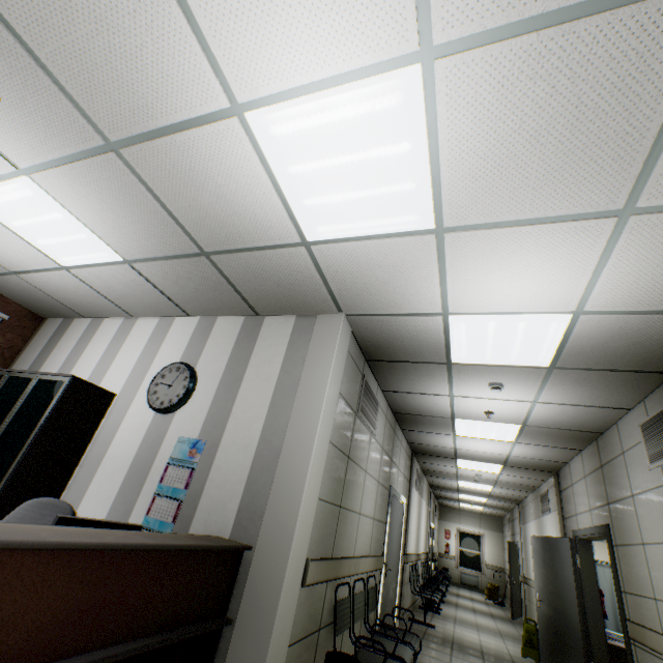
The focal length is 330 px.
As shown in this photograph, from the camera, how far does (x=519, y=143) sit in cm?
167

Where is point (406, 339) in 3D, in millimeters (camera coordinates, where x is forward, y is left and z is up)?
(3543, -803, -83)

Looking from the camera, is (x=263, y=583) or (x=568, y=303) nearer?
(x=263, y=583)

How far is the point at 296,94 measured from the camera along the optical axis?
66.8 inches

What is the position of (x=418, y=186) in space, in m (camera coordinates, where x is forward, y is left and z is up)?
(1.99, -0.52, 0.87)

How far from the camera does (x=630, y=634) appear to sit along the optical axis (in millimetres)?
3797

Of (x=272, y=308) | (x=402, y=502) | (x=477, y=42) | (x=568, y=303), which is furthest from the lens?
(x=402, y=502)

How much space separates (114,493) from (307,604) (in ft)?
6.65

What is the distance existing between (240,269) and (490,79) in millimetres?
2291

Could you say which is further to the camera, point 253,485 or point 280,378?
point 280,378

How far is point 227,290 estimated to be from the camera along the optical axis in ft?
11.2

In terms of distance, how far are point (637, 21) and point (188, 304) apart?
155 inches

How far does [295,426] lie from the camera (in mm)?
2879

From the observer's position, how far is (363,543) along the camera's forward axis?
4.17 m

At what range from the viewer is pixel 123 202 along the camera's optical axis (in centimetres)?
262

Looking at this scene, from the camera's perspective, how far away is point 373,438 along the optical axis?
15.1ft

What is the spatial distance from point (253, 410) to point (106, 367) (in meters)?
2.34

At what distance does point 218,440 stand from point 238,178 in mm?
2257

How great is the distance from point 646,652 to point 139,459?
5702mm

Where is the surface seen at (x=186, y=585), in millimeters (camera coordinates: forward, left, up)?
(1968, 858, -1510)

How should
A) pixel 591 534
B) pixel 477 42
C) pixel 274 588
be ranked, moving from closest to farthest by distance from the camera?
pixel 477 42 < pixel 274 588 < pixel 591 534

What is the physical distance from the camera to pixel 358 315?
3355 millimetres
